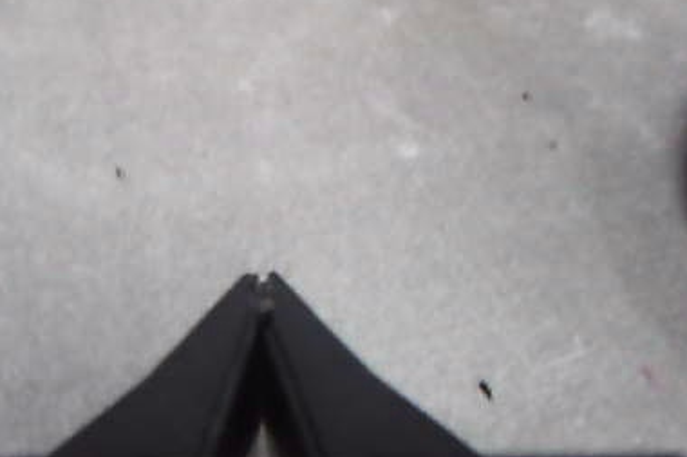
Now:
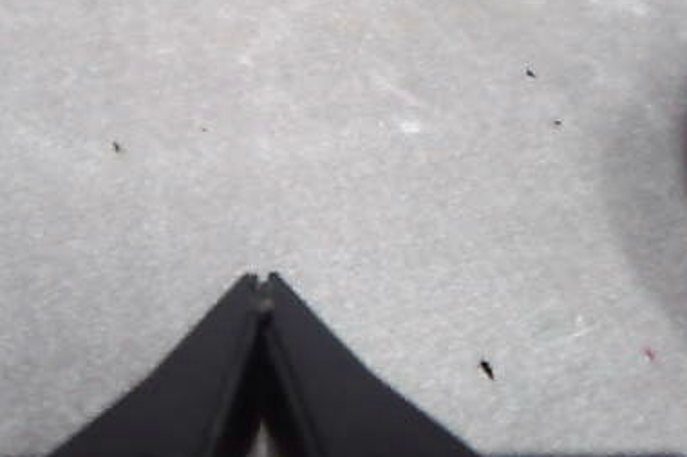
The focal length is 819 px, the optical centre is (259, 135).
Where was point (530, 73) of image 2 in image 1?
[526, 96]
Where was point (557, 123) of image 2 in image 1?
[554, 146]
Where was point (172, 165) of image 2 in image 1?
[174, 189]
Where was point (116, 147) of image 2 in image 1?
[118, 172]
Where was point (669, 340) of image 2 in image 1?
[667, 360]
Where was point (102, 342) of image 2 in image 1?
[104, 365]
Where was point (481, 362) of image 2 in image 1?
[480, 383]
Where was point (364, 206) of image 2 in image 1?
[363, 229]
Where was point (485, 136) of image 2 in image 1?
[482, 159]
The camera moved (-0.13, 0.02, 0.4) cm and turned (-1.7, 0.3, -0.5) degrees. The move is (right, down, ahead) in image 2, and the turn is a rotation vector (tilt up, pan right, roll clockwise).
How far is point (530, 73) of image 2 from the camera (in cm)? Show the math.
Match in image 1: (526, 96)
Lens distortion: small
Corrected for the turn = (526, 96) rotated by (1.7, -0.3, 0.5) degrees = (522, 74)
Disparity in x = 522 − 530 = -8 px, too small to triangulate
Depth by eye ≈ 29.1 cm
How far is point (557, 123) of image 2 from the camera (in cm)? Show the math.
Match in image 1: (554, 146)
Lens distortion: small
Corrected for the turn = (554, 146) rotated by (1.7, -0.3, 0.5) degrees = (549, 124)
Disparity in x = 549 − 557 = -8 px, too small to triangulate
Depth by eye ≈ 27.2 cm
